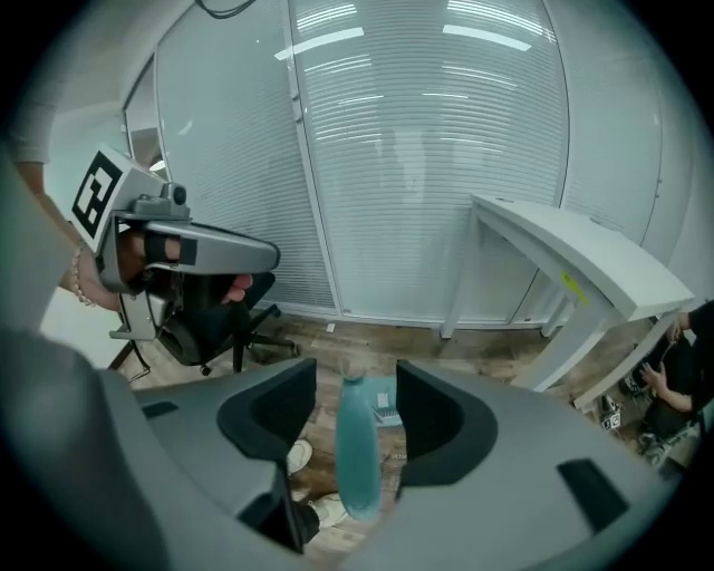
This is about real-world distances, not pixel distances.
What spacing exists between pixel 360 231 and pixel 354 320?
22.46 inches

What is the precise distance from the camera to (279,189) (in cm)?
68.3

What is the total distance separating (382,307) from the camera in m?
0.968

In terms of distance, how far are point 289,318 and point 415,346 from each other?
0.872m

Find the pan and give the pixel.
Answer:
(384, 402)

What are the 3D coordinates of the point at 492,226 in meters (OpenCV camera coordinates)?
(0.398, -0.161, 0.398)

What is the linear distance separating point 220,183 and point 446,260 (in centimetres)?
125.9

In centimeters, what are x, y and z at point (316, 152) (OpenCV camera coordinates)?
(-16.1, -52.6, 57.1)

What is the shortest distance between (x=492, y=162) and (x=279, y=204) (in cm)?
92.9

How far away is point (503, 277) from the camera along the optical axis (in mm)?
676

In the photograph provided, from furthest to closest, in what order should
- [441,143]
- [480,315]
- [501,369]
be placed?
1. [480,315]
2. [501,369]
3. [441,143]

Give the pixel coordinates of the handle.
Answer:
[358,468]

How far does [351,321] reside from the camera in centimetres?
106.9

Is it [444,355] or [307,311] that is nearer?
[444,355]

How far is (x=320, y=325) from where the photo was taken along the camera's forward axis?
42.52 inches

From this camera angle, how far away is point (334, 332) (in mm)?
1018

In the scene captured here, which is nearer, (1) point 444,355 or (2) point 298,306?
(1) point 444,355

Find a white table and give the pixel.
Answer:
(580,267)

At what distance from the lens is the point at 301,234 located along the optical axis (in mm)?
807

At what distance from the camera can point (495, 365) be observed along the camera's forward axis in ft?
2.247
